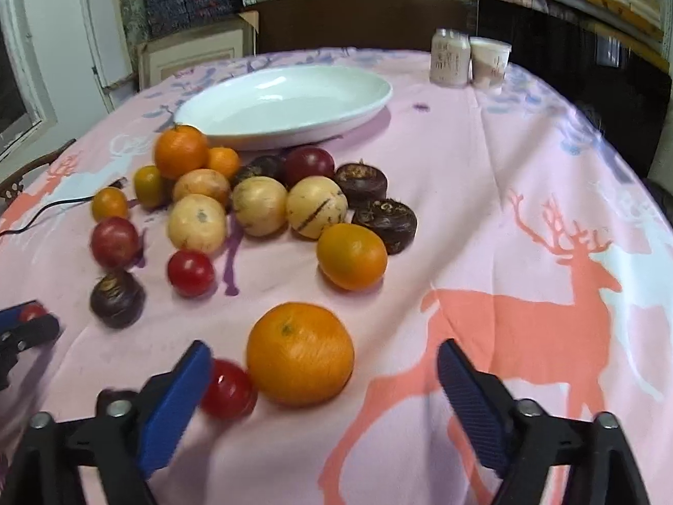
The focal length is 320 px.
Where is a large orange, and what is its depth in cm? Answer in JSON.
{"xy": [300, 353], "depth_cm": 11.7}
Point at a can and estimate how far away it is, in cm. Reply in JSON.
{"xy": [449, 58], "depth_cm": 39.0}
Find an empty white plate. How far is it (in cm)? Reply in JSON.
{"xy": [283, 106], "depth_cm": 36.7}
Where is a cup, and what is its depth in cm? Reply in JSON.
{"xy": [490, 60], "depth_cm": 37.6}
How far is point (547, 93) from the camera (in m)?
0.41
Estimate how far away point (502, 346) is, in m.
0.14
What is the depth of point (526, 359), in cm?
13.7
